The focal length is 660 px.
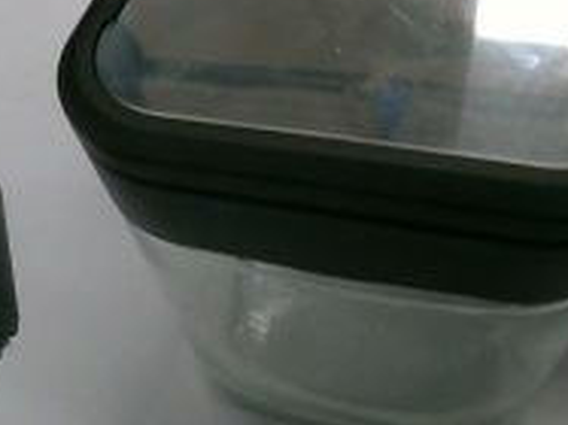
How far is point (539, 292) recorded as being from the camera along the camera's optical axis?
0.249 ft

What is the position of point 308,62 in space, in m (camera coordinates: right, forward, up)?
(0.003, 0.077, 0.018)

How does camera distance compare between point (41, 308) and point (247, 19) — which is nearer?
point (247, 19)

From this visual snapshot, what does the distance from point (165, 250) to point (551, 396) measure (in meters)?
0.092

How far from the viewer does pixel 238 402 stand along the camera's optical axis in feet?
0.467

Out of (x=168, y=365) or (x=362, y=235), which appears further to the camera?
(x=168, y=365)

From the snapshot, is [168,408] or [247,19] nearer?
[247,19]

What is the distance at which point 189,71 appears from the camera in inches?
3.04

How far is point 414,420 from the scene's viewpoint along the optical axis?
0.427ft

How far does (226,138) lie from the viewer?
0.072 m

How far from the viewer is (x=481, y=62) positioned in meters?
0.075

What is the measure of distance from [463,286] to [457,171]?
0.016 metres

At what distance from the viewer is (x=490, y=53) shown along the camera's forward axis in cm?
7.6

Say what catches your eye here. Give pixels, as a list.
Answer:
- clear square container (366, 338)

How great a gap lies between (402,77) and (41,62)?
16.5cm

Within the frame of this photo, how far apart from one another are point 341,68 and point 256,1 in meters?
0.016

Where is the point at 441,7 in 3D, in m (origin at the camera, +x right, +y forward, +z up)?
(0.020, 0.080, 0.025)

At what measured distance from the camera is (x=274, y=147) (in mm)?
71
